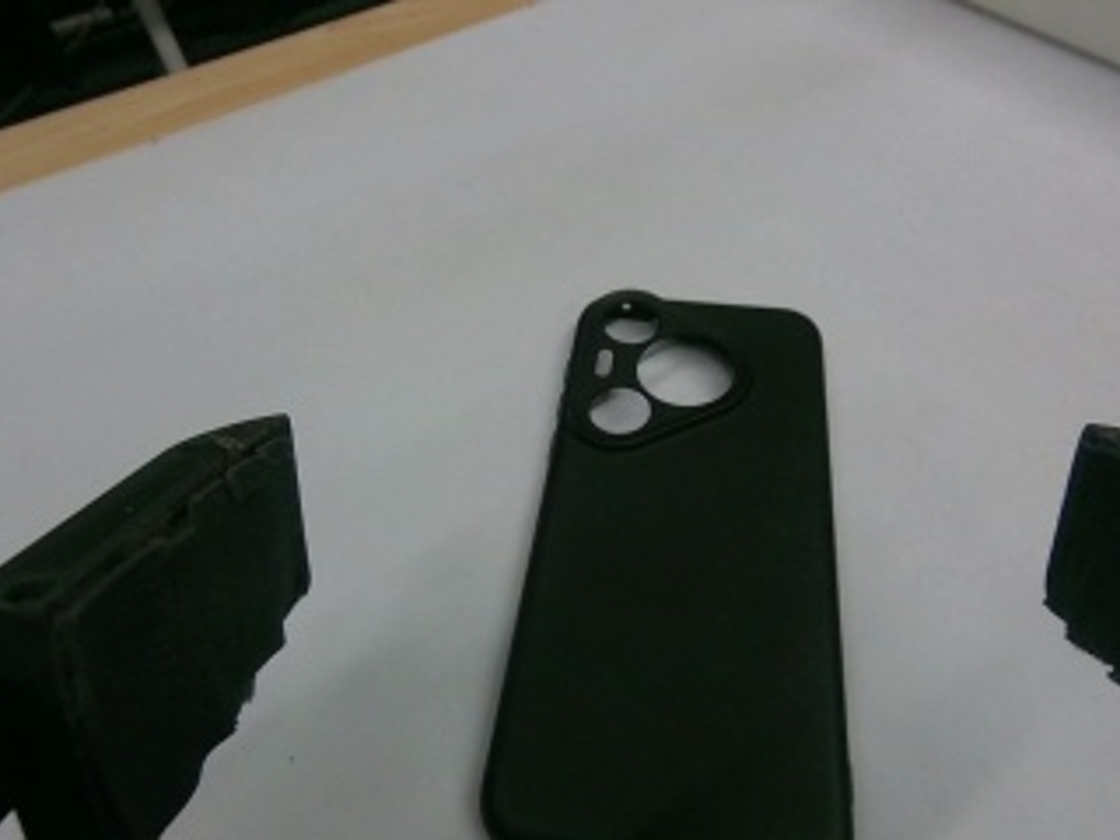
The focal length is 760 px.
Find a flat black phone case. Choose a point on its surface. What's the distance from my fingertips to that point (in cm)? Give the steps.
Where the fingertips would meet: pixel (670, 471), depth: about 11.4 cm
Flat black phone case: pixel (687, 561), depth: about 19.0 cm
Ahead = object depth - fingertip depth = 19.0 - 11.4 = 7.6 cm
Right of the fingertips: about 1.1 cm
Down from the fingertips: about 2.8 cm
Distance = sqrt(ahead^2 + right^2 + down^2) = sqrt(7.6^2 + 1.1^2 + 2.8^2) = 8.2 cm
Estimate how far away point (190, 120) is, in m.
0.374
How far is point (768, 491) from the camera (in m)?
0.202
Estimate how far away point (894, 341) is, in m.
0.249
